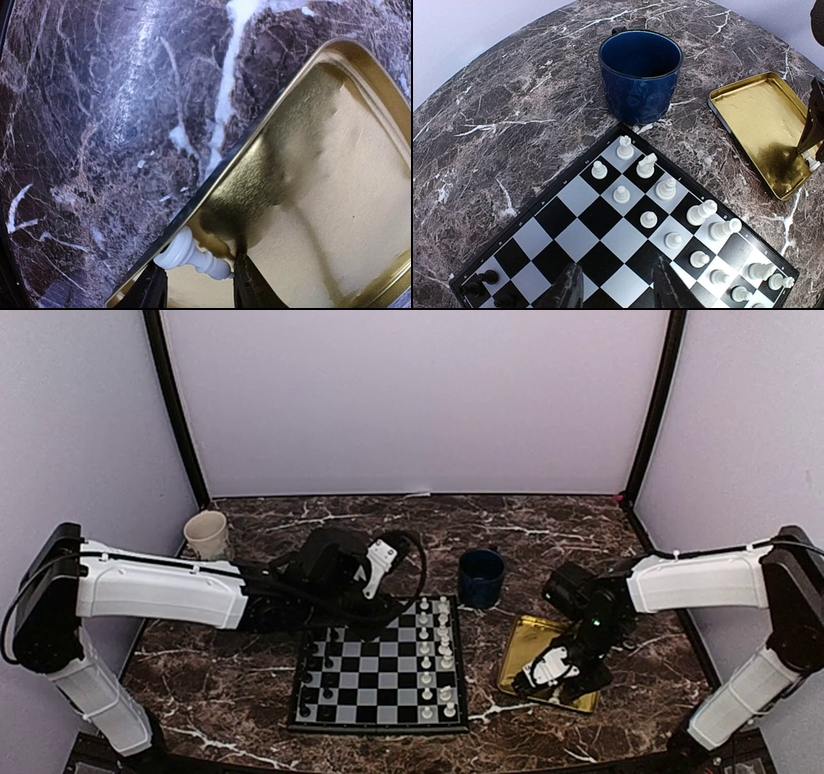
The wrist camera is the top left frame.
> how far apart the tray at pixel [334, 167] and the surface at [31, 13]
15.2 cm
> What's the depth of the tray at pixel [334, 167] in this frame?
7.9 cm
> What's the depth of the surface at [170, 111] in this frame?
7.8 cm
